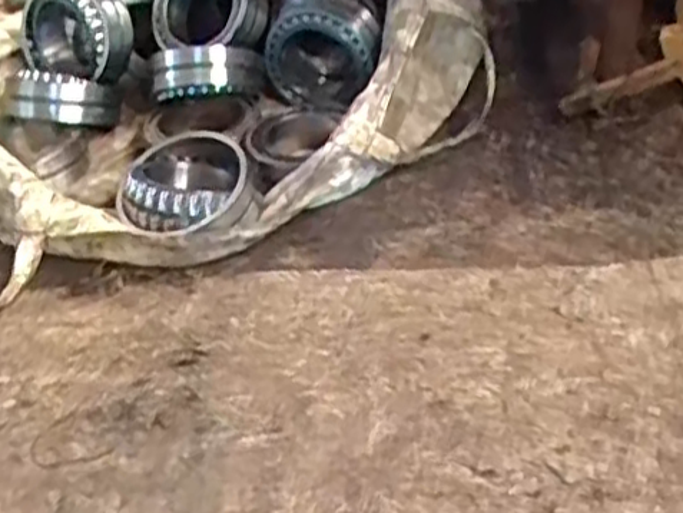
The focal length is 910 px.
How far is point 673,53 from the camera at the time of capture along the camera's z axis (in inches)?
40.92

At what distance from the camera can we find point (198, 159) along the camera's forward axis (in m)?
1.354

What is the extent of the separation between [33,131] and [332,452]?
839 millimetres

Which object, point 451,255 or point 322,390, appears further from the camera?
point 451,255

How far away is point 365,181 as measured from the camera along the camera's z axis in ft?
4.295

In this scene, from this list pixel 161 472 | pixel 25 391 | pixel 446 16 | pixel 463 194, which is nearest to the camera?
pixel 161 472

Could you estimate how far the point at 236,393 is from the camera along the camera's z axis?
1.076 metres

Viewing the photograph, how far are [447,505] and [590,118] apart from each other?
564mm

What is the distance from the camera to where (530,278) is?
109.3cm

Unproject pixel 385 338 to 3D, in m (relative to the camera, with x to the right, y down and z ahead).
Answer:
(0.053, 0.099, 1.098)

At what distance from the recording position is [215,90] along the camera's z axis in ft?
4.939

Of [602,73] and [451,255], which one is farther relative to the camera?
[602,73]

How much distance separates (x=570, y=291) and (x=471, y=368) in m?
0.152

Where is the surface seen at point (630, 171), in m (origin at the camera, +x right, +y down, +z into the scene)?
(0.355, -0.105, 1.136)

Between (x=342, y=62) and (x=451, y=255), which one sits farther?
(x=342, y=62)

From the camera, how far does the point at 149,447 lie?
3.377 ft

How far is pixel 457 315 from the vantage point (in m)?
1.095

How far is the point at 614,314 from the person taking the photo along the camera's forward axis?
3.360ft

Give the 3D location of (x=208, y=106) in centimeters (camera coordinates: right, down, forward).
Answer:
(-22.1, -24.8, 150.5)

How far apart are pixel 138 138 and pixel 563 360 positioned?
0.830 metres

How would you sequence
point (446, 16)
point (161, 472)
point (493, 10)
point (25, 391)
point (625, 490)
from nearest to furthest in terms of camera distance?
point (625, 490) → point (161, 472) → point (25, 391) → point (446, 16) → point (493, 10)

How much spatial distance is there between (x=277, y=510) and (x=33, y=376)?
1.298ft

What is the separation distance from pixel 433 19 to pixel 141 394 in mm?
768
